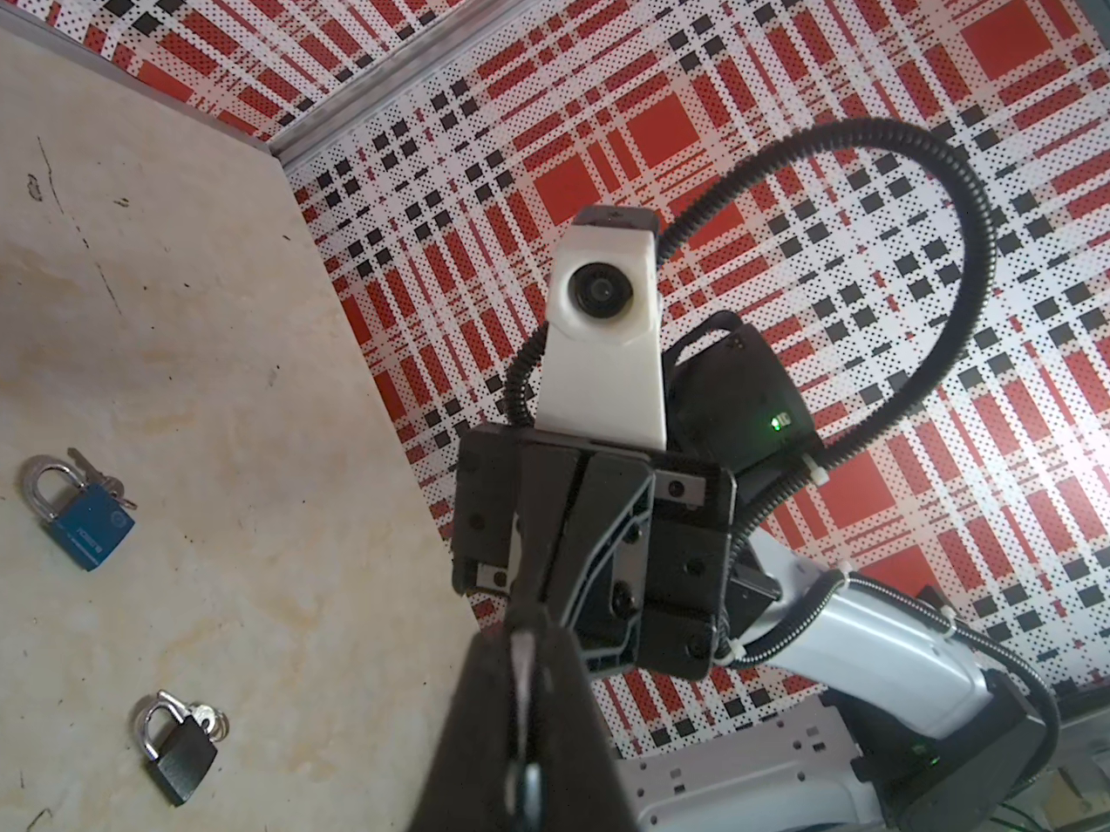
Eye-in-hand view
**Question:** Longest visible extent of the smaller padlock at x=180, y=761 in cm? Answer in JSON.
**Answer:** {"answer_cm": 5.2}

